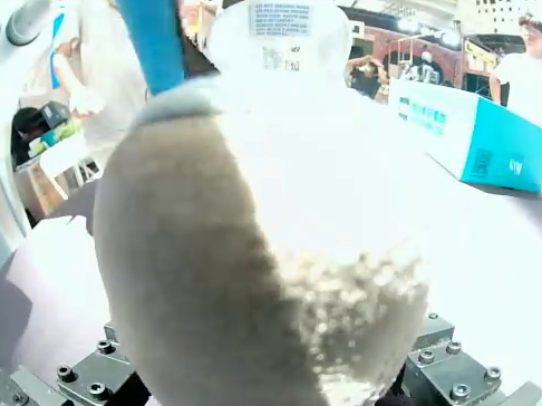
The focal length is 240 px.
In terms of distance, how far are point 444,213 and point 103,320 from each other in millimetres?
329

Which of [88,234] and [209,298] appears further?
[88,234]

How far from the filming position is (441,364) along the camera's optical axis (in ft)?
0.141

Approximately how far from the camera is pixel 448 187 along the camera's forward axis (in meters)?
0.262

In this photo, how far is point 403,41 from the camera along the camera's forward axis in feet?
14.621

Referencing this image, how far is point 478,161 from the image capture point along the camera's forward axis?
25.5 centimetres

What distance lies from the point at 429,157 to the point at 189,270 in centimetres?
46.7

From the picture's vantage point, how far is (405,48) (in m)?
4.513

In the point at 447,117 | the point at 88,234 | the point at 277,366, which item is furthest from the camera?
the point at 447,117

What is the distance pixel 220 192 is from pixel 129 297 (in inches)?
1.10

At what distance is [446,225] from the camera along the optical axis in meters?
0.190

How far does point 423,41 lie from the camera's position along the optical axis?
162.52 inches

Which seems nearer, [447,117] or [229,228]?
[229,228]

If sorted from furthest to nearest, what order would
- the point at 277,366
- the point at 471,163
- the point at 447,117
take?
the point at 447,117 → the point at 471,163 → the point at 277,366

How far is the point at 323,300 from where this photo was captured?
3.7cm

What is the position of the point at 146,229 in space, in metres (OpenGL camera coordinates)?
(-0.021, -0.004, -0.036)

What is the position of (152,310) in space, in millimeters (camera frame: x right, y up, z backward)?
(-23, -20, -37)

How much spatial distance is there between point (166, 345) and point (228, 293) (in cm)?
1.9

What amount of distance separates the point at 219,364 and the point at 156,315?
15mm

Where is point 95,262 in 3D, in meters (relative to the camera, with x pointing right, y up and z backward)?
(-0.159, -0.050, -0.163)

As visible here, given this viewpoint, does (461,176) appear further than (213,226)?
Yes

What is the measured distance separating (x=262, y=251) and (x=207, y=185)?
0.014 meters

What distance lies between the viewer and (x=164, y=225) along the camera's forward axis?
0.036 meters
